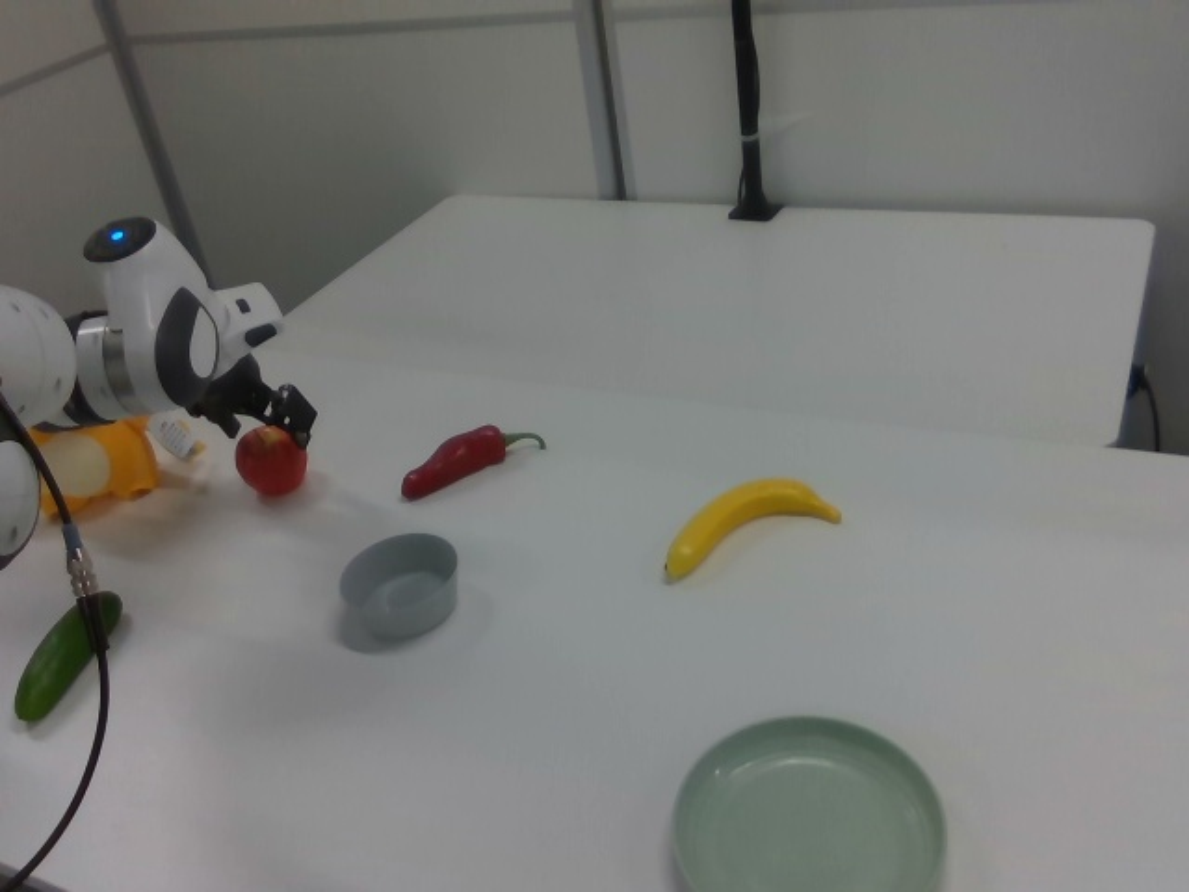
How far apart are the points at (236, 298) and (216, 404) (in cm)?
11.8
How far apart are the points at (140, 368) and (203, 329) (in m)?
0.074
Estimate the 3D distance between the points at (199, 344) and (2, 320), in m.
0.293
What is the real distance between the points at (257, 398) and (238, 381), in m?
0.040
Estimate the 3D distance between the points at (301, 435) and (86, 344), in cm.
31.1
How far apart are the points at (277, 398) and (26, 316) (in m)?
0.447
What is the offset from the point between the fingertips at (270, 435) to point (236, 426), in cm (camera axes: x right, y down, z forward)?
-4.2, -1.1, 0.8
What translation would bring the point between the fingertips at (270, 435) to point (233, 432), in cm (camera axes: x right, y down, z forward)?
-4.4, -0.4, 0.2
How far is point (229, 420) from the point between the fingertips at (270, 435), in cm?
4.9
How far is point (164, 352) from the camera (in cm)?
101.1
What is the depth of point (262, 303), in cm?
117.1
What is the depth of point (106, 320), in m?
1.033
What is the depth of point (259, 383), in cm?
122.4
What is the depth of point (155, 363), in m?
1.007
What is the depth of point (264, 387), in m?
1.236
